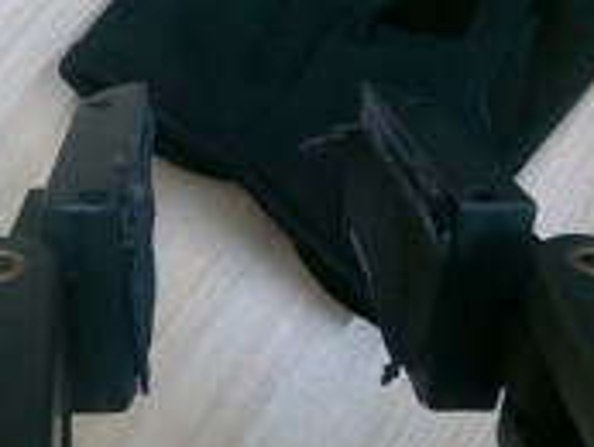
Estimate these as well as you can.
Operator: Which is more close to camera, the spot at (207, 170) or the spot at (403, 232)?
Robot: spot at (403, 232)
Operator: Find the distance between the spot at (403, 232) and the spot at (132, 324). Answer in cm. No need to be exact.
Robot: 3
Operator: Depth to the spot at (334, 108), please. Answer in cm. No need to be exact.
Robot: 16
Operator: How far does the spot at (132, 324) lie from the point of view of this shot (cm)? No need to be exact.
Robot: 8
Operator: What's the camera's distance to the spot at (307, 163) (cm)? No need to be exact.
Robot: 16
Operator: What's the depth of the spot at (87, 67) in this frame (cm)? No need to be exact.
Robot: 15
